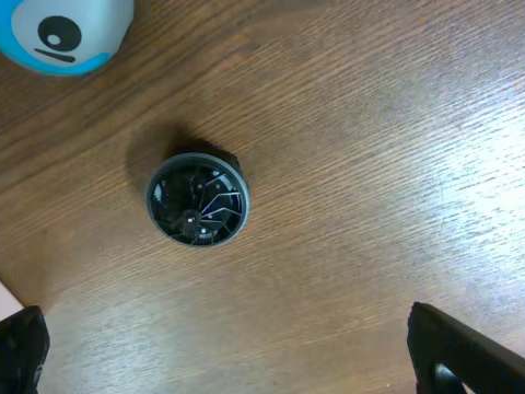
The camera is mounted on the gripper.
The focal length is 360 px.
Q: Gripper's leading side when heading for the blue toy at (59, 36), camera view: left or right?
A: Left.
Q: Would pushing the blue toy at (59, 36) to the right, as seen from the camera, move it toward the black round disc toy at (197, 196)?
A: Yes.
